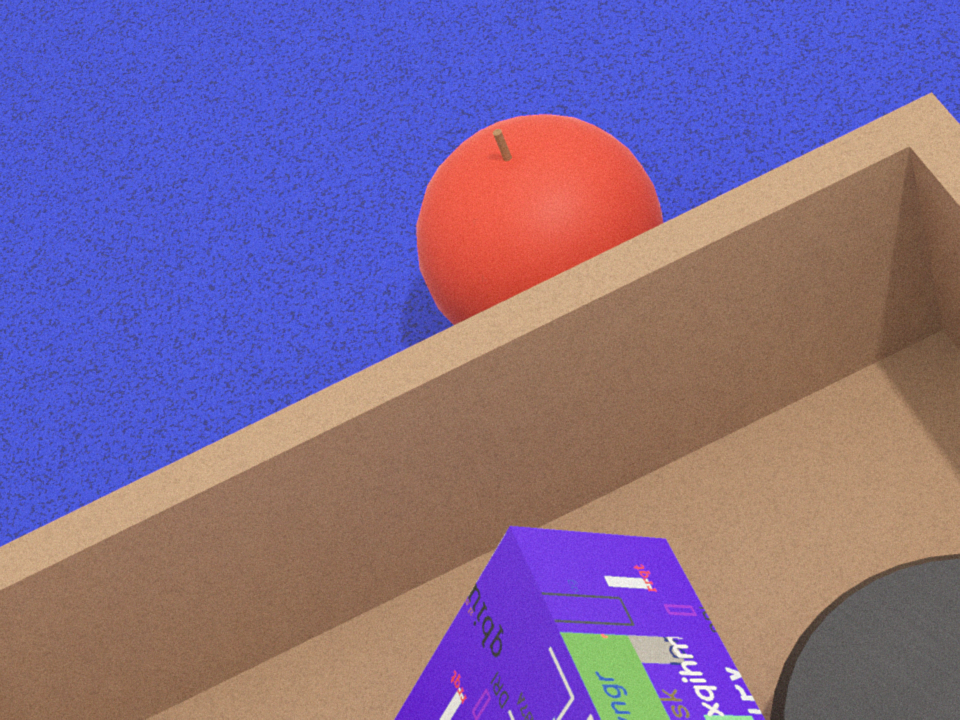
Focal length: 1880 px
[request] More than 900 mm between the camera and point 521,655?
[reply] No
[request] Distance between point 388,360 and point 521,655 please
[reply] Around 107 mm.
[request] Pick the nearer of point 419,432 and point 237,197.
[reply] The closer one is point 419,432.
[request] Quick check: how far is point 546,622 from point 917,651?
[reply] Around 92 mm, point to point.
